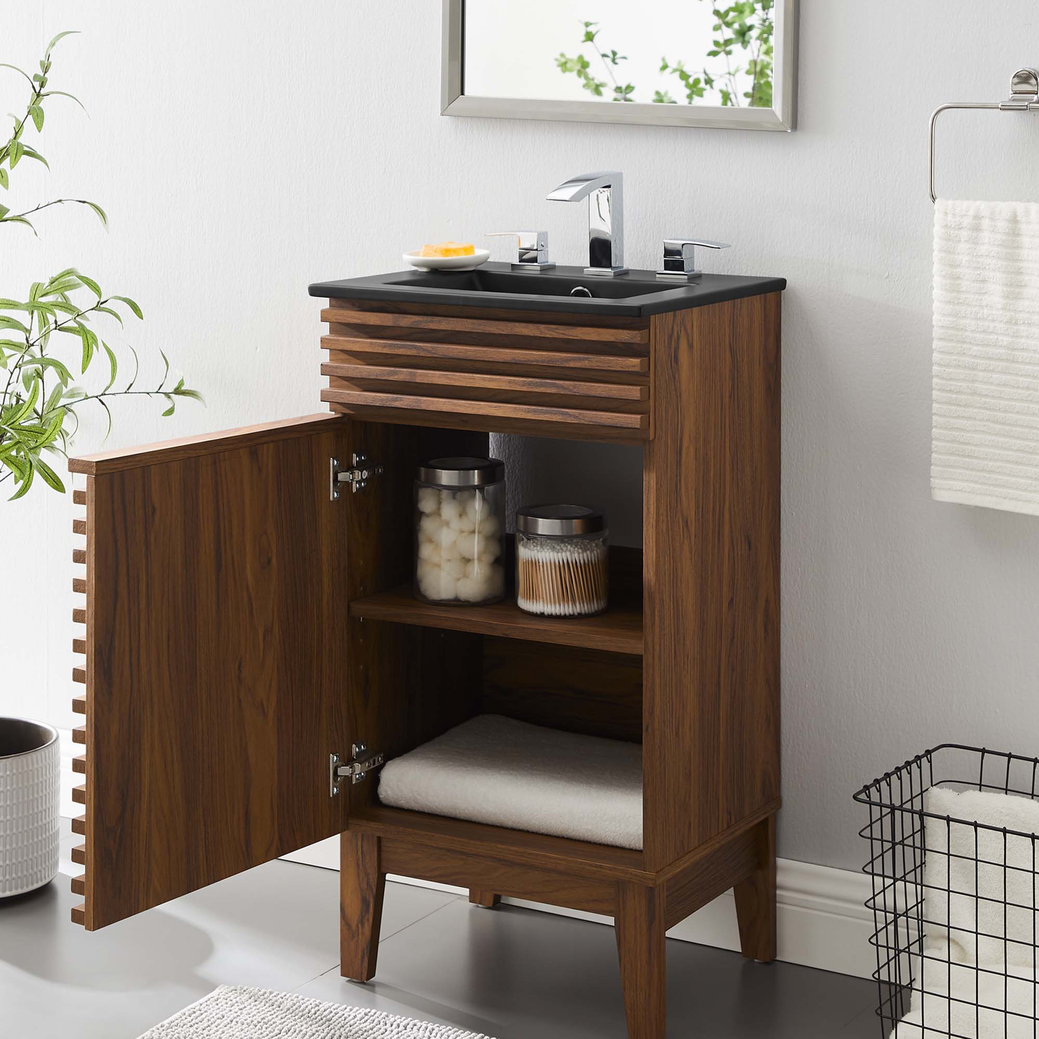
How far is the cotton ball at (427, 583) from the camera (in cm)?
369.1
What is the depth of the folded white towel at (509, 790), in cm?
372.4
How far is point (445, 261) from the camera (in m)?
3.81
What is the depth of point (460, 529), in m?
3.67
